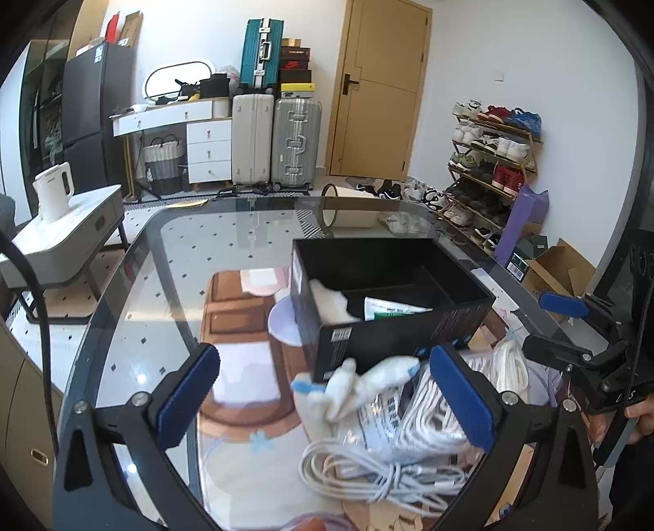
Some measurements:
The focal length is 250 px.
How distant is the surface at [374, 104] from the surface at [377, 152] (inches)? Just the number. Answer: 20.6
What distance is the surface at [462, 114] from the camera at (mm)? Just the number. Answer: 1352
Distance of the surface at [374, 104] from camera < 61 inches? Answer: No
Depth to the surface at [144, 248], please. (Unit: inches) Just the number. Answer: 13.3
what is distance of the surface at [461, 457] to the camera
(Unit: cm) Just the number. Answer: 13.6
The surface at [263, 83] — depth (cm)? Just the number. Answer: 138.2
